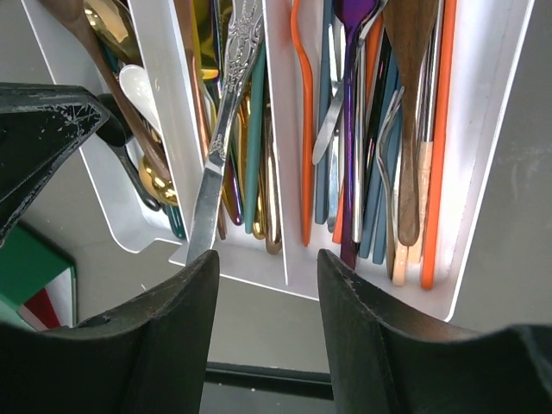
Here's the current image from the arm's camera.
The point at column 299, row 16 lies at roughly 17 cm from the camera.
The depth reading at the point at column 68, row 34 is 22 cm.
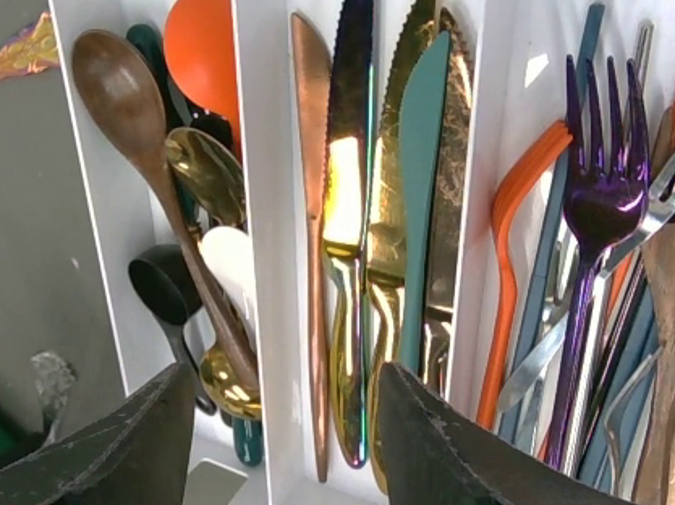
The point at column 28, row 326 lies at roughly 39 cm from the camera.
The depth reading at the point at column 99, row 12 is 25 cm.
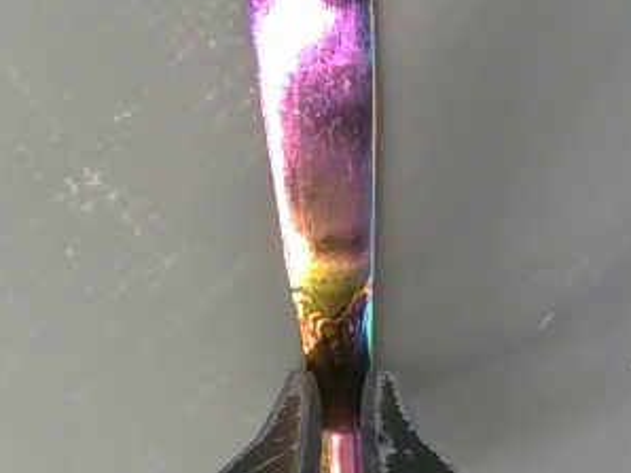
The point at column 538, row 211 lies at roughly 14 cm from the camera.
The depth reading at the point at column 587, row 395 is 15 cm.
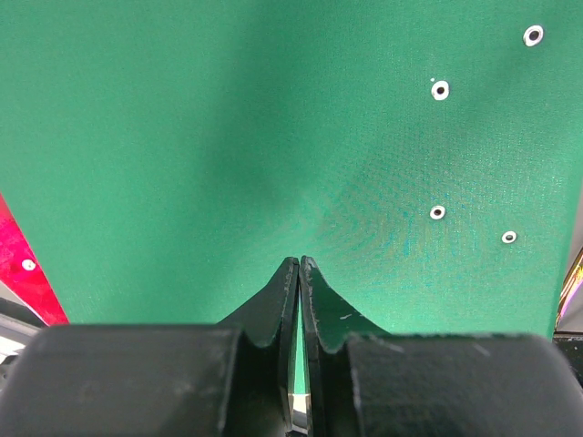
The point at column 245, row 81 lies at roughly 15 cm from the camera.
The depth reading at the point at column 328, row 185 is 16 cm.
